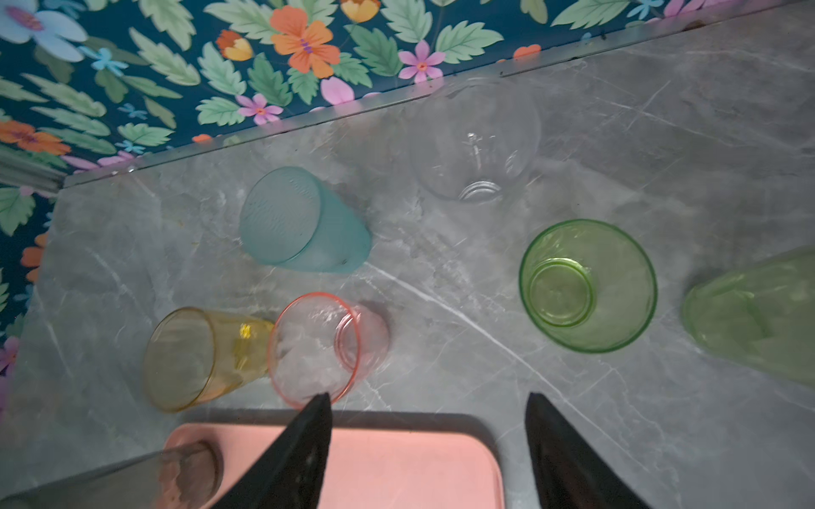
Prompt: Lateral shift needed to align the end effector with the teal tumbler seen at (301, 230)? In centimeters, please. Answer in a sentence.
Response: Lining my fingers up with the teal tumbler seen at (301, 230) takes a sideways move of 9.5 cm to the left.

Prompt: Are my finger tips less than 40 cm off from the tall green tumbler seen at (748, 315)? (yes/no)
Response: yes

Prompt: How far should I advance the hand so its fingertips are level with the teal tumbler seen at (301, 230)? In centimeters, please. Answer in a sentence.
Response: To be level with the teal tumbler seen at (301, 230), the gripper must still advance 14.7 cm.

